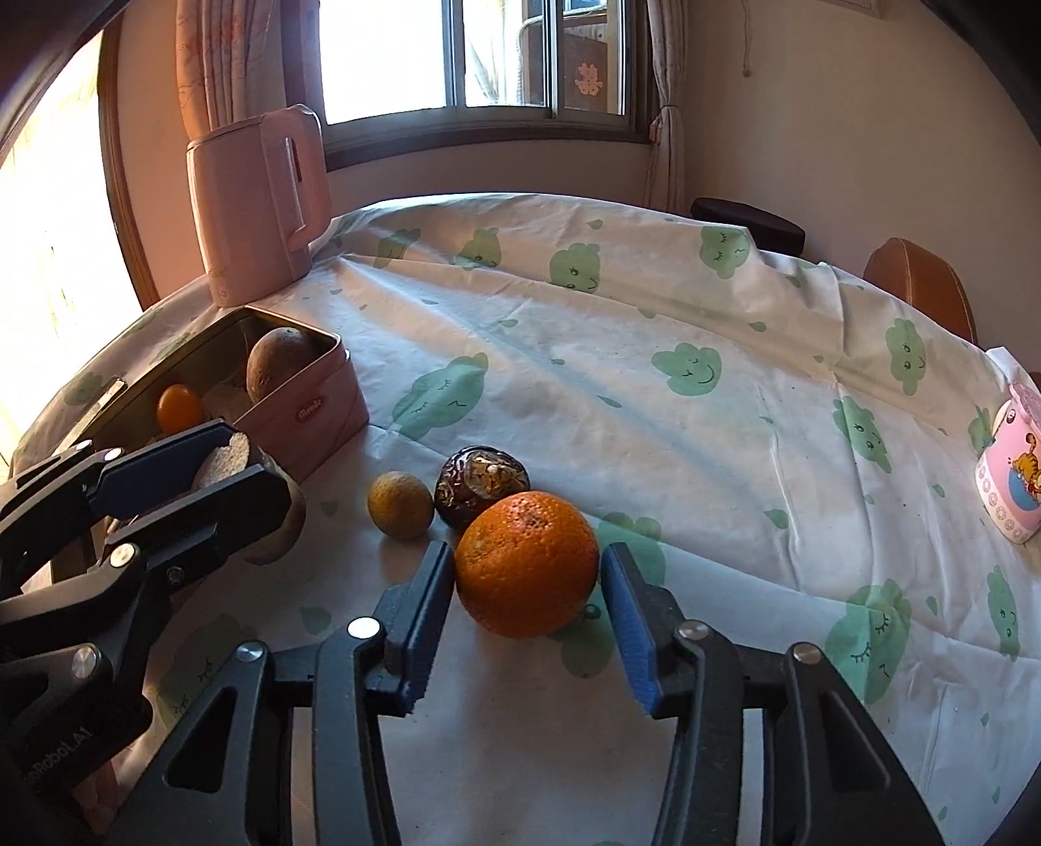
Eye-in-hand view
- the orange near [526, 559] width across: 4.3cm
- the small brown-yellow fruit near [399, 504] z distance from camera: 13.8cm
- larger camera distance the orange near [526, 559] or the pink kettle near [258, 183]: the pink kettle
